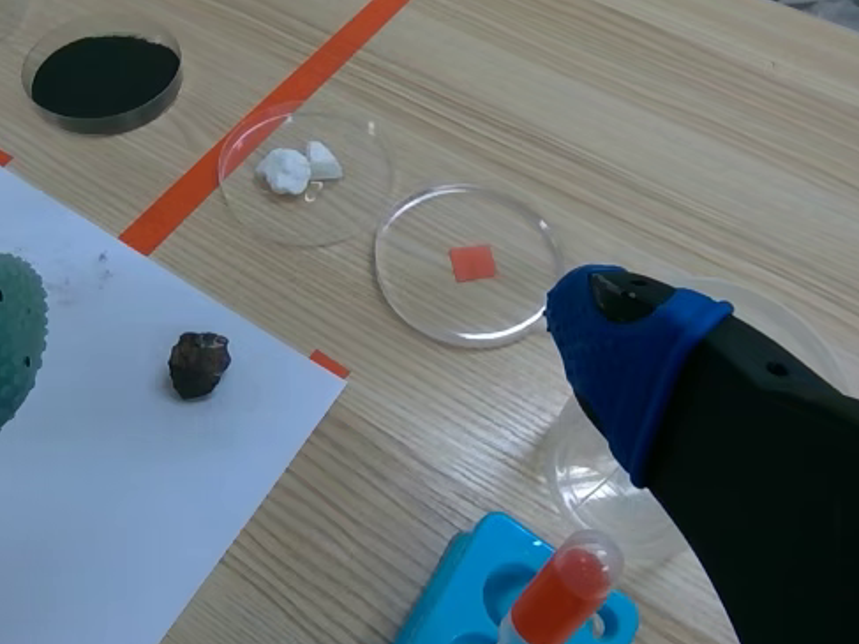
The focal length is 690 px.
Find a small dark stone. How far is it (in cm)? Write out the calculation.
Pixel: (198, 362)
Edge pixels: (200, 334), (200, 396)
Span in pixels = 396 − 334 = 62 px
True span ≈ 2.6 cm
Distance from the camera = focal length × true span ÷ span in pixels = 690 × 2.6 ÷ 62 = 28.9 cm
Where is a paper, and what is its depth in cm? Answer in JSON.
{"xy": [37, 576], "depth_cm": 25.7}
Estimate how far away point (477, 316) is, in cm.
32.1
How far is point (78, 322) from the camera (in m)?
0.314
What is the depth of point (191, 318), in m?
0.317
